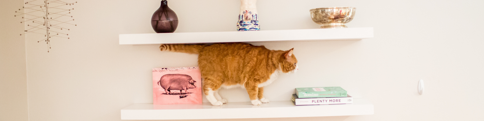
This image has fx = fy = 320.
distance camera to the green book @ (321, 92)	145 cm
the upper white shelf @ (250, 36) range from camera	137 cm
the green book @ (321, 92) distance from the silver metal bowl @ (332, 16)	34 cm
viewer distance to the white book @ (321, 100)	145 cm
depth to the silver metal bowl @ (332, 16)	140 cm
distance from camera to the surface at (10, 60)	153 cm
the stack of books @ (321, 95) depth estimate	145 cm
